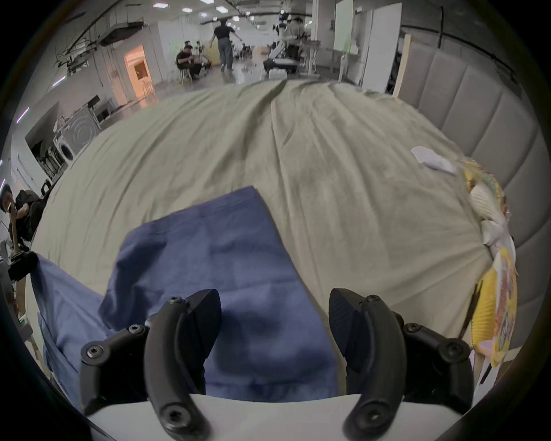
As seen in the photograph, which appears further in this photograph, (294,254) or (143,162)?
(143,162)

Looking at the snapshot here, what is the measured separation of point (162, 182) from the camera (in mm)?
191

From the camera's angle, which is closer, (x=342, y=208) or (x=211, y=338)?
(x=211, y=338)

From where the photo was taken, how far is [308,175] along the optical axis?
0.620ft

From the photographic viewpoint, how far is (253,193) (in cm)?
17.4

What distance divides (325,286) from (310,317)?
0.122 feet

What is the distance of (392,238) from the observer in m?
0.145

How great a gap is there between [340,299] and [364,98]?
571 mm

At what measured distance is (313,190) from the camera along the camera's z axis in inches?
6.97

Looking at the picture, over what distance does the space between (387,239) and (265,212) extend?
13.1 cm

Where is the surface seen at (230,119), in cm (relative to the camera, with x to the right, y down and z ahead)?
(-9.0, -20.1, 27.6)

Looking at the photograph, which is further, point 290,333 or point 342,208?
point 342,208

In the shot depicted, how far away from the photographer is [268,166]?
19.8 centimetres

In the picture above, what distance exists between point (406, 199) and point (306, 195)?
0.464 ft

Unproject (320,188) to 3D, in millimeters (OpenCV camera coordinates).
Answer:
(51, -37, 179)

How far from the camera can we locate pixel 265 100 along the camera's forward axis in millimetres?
325

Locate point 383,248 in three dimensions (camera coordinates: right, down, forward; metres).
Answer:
(0.109, 0.028, 0.140)

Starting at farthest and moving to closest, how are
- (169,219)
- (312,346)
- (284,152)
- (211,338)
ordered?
(284,152), (169,219), (312,346), (211,338)

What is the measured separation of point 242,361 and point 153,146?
38.1cm

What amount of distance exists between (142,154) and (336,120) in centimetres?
39.6

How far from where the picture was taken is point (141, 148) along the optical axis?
0.825 feet

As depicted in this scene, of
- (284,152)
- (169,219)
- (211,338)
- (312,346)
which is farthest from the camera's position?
(284,152)

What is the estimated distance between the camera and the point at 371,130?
10.05 inches
